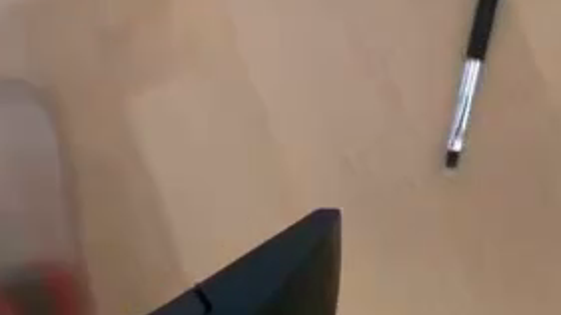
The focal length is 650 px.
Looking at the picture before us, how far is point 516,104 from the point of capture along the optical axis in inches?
7.99

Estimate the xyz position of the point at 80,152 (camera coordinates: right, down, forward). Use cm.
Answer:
(-7.0, -0.2, 25.2)

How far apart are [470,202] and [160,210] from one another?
0.109 meters

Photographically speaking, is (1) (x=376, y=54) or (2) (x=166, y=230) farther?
(2) (x=166, y=230)

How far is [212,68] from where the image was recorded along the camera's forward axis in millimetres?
236

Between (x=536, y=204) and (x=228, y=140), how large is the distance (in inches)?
4.25

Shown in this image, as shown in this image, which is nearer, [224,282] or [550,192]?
[224,282]

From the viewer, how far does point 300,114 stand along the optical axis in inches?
8.90

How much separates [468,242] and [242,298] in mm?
150

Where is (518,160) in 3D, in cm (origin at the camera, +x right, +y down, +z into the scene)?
(7.8, 0.1, 20.3)

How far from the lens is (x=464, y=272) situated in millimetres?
210

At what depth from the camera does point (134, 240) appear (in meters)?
0.246

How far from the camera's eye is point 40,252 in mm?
258

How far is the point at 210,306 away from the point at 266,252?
0.054 feet

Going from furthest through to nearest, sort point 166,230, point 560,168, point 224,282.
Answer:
point 166,230, point 560,168, point 224,282

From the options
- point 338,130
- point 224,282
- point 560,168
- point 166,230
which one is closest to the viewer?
point 224,282

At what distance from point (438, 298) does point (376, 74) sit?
0.078 m

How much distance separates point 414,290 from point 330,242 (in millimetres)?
129

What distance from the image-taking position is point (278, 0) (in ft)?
0.747

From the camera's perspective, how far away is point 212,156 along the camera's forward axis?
0.237m

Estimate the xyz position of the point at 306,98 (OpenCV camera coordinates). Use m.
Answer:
(0.010, -0.020, 0.225)

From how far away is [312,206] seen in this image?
0.740 feet

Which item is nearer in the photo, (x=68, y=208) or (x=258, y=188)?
(x=258, y=188)
